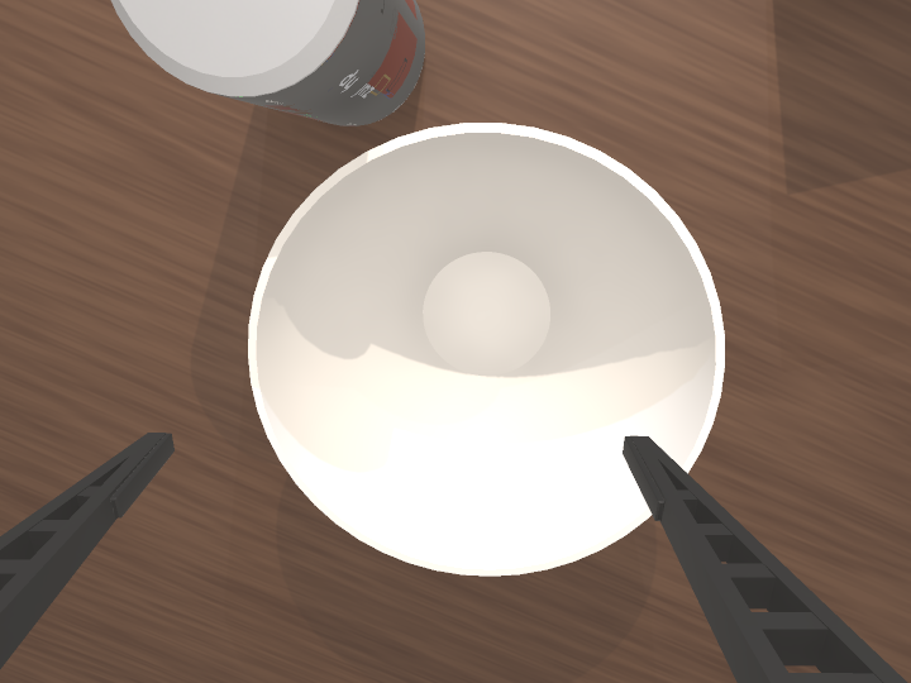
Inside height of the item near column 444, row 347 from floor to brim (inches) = 3.3 in
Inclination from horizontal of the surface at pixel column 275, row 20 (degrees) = 0 degrees
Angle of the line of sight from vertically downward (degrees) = 17 degrees
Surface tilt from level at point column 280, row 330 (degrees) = 71 degrees
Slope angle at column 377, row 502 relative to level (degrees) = 69 degrees
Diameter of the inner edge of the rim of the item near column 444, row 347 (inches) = 6.0 in
